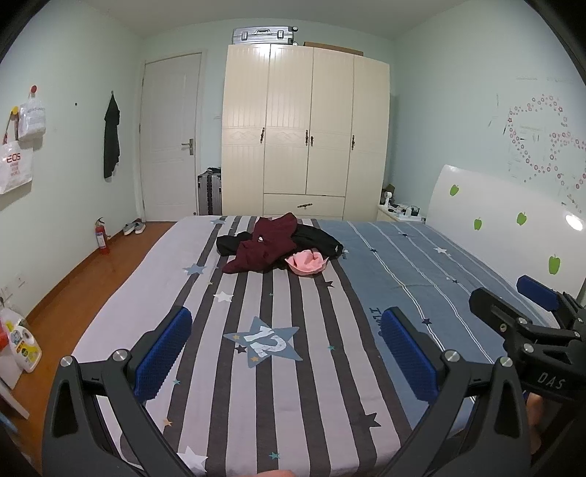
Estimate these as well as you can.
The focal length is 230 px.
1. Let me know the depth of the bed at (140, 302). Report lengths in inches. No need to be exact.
~26 inches
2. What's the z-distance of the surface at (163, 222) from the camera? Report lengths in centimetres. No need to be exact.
~255 centimetres
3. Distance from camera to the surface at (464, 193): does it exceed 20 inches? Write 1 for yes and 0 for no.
1
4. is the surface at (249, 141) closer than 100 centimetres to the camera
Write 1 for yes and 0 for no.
0
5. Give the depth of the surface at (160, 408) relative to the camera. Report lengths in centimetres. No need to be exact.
~34 centimetres
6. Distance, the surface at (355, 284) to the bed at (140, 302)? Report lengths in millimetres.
~805 millimetres
